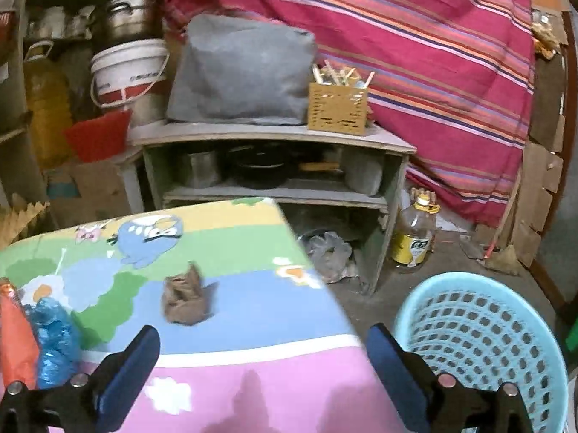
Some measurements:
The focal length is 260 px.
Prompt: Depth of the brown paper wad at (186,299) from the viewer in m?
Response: 0.22 m

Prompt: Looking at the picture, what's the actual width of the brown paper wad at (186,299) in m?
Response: 0.04 m

